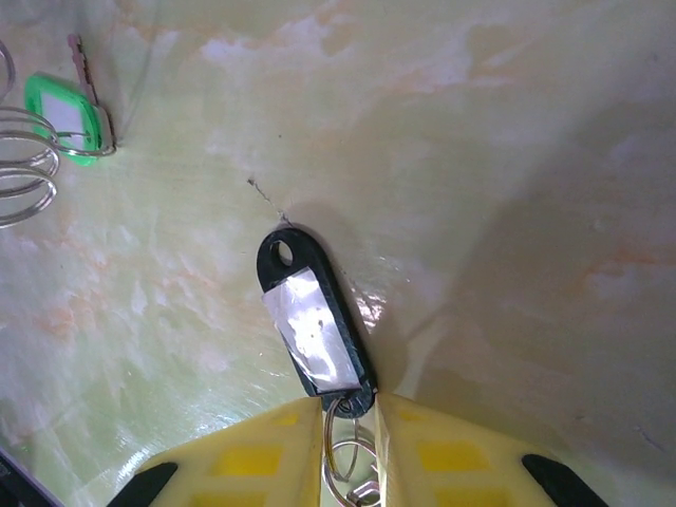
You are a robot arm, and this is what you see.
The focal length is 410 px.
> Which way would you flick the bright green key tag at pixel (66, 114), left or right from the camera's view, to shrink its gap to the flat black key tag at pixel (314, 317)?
right
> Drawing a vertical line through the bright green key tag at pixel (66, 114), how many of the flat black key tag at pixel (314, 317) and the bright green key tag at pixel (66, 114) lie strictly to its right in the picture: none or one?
one
